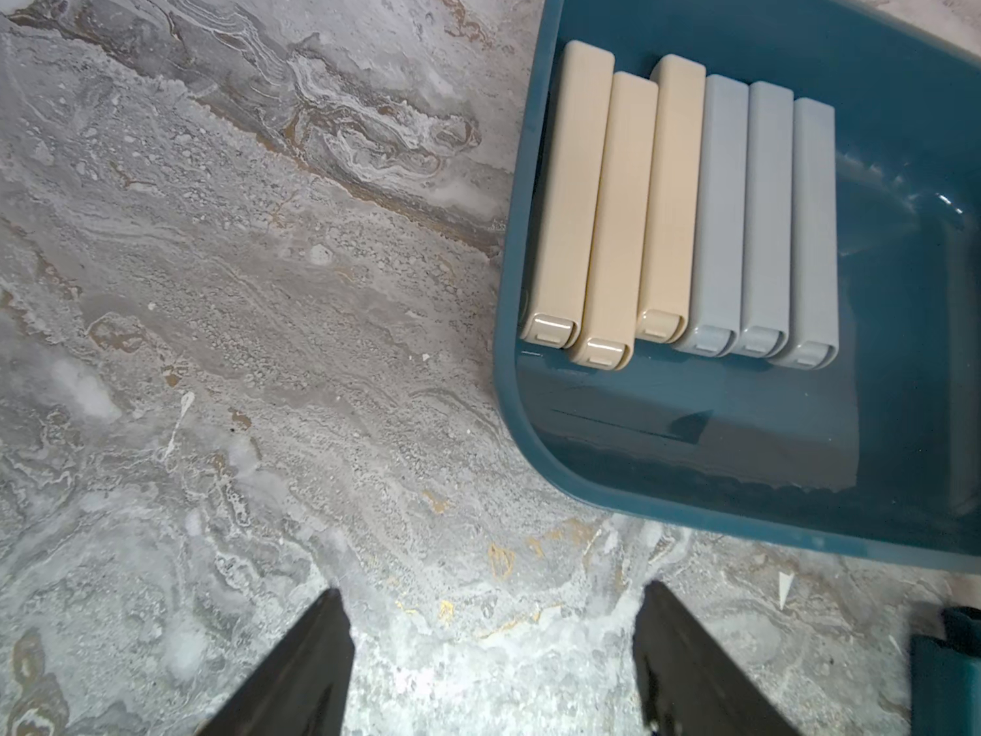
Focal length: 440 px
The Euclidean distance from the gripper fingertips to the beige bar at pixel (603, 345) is 13 centimeters.
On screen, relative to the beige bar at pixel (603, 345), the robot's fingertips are lower.
